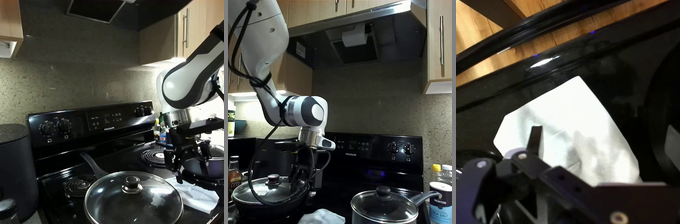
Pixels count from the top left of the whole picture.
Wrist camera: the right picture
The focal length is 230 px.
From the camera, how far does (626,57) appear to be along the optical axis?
0.796ft

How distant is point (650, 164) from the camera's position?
0.840 feet

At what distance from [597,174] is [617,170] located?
2.2cm

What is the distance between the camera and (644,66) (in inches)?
9.55

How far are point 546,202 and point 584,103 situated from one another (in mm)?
166

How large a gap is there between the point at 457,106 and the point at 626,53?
19.7 cm

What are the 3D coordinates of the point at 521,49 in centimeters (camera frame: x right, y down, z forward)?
(-22.8, -30.7, 111.3)

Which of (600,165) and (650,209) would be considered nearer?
(650,209)

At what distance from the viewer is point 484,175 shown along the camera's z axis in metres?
0.097

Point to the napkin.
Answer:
(569, 127)

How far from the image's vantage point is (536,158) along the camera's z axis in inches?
4.33

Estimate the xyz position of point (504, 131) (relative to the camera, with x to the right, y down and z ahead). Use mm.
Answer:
(-74, 22, 262)

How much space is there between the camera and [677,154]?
0.144 metres

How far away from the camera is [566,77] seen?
9.83 inches

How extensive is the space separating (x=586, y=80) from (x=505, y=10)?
1.824ft

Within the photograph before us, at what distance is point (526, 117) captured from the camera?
258mm

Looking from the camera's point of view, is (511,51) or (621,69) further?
(511,51)

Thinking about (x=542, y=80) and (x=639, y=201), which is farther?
(x=542, y=80)
